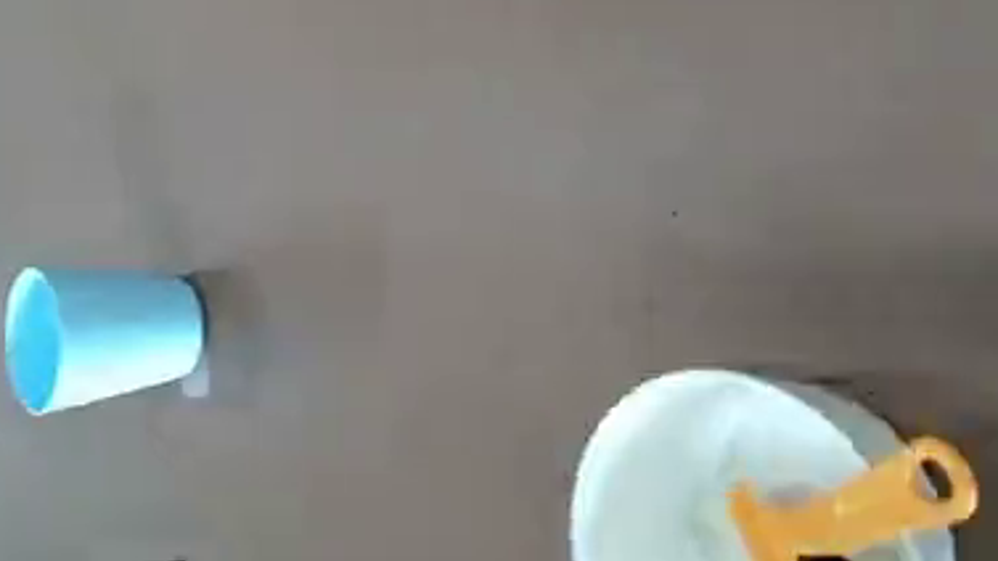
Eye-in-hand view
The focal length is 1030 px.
Input: Before the grasp: does the cup near 88,334 fit within a 2.8 cm grip aperture?
A) Yes B) No
Output: B
Input: Tell me the actual length of the cup near 88,334.
A) 10 cm B) 19 cm C) 3 cm D) 5 cm
Output: A
Input: How far off is the cup near 88,334 from whoever took this picture?
A) 35 cm B) 51 cm
Output: B
